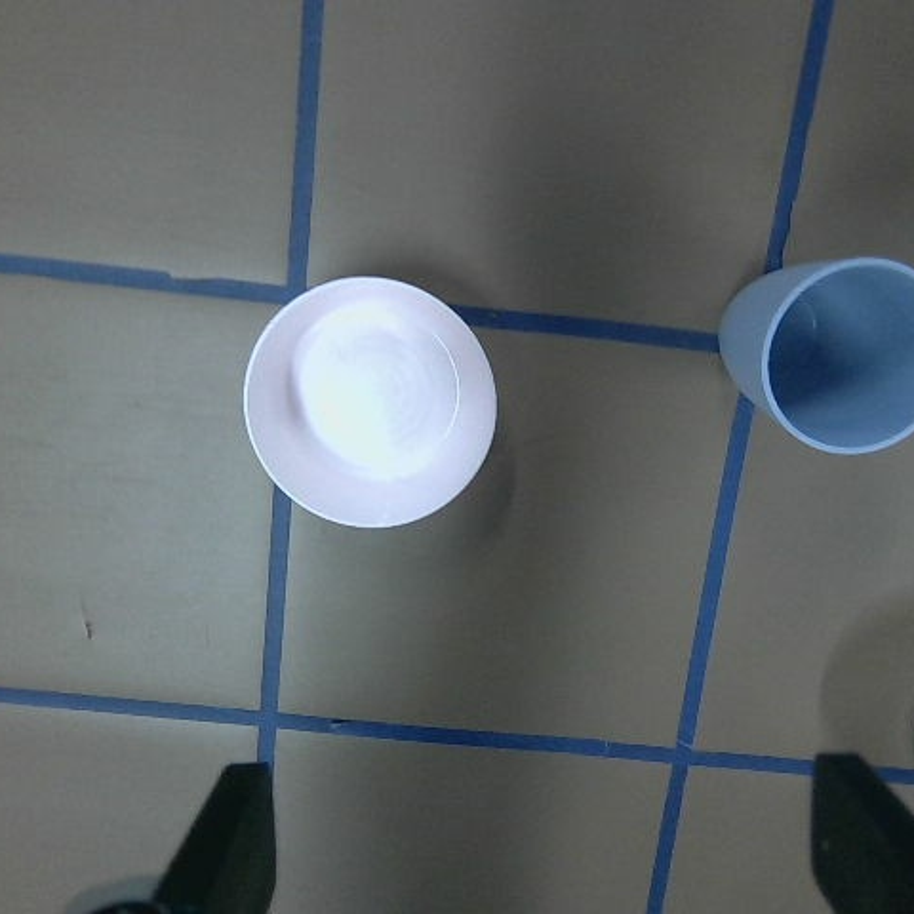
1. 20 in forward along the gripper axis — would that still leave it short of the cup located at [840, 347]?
No.
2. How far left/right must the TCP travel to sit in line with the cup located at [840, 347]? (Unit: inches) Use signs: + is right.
6.7
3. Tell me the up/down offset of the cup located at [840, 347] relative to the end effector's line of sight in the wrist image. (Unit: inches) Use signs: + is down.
-3.3
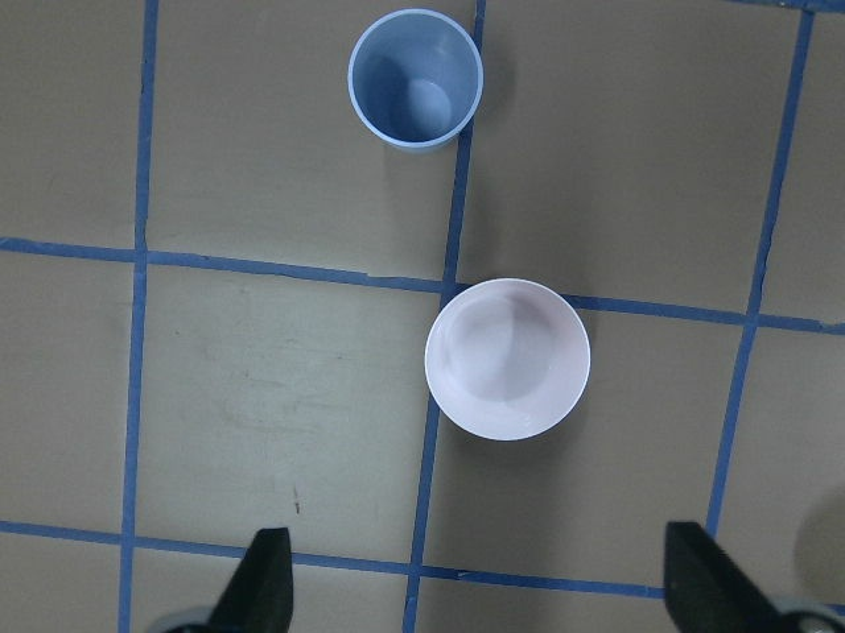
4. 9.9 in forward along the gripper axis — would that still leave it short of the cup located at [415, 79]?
Yes.
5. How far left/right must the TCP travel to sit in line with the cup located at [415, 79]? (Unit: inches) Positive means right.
-0.8
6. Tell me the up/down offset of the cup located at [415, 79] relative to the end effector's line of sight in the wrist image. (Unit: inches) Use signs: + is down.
-8.0
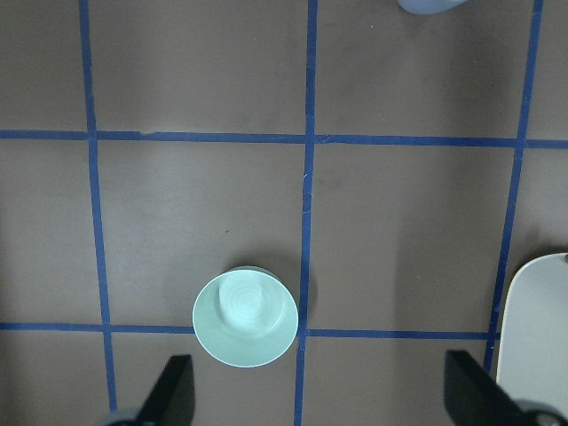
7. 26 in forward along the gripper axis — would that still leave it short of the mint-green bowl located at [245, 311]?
No.
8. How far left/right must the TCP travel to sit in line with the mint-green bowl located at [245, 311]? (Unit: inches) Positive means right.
-2.5
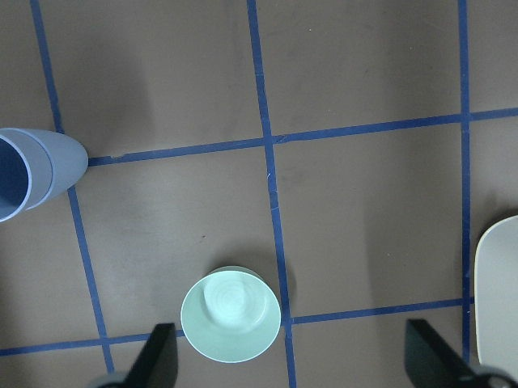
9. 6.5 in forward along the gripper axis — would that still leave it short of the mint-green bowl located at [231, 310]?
Yes.
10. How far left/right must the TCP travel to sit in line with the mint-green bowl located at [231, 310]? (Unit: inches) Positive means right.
-2.1
